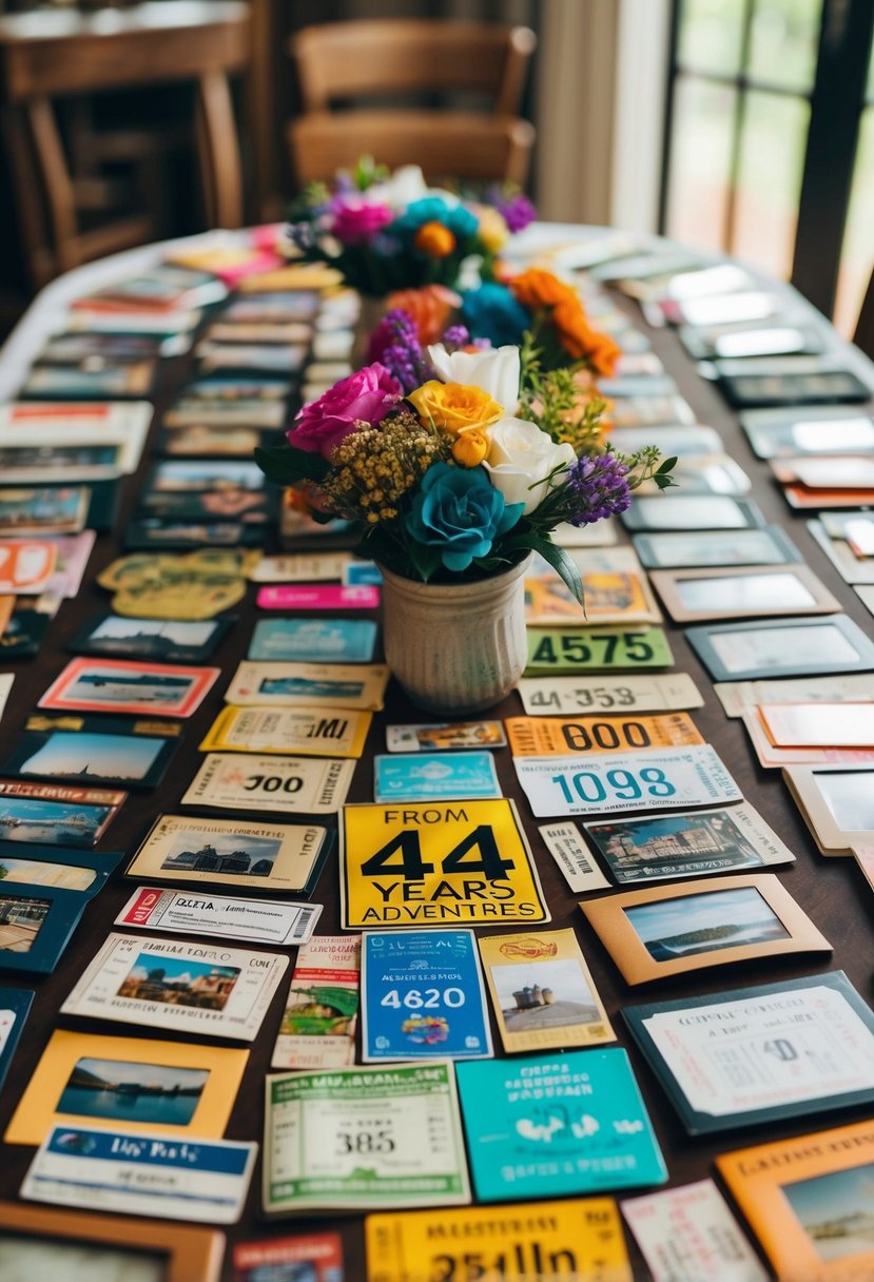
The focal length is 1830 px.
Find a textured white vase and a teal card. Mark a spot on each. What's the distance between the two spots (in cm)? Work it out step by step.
Textured white vase: at (457, 639), depth ≈ 124.9 cm
Teal card: at (557, 1125), depth ≈ 98.4 cm
Difference across the image ≈ 26.7 cm
Depth difference = 124.9 - 98.4 = 26.5 cm
Straight-line distance = √(difference across the image² + depth difference²) = √(26.7² + 26.5²) = 37.6 cm
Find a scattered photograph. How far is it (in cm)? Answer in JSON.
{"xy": [132, 1091], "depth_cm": 101.3}
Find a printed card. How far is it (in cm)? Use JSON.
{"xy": [625, 782], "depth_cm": 121.3}
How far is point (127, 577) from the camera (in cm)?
146.5
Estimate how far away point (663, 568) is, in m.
1.46
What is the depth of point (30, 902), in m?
1.12
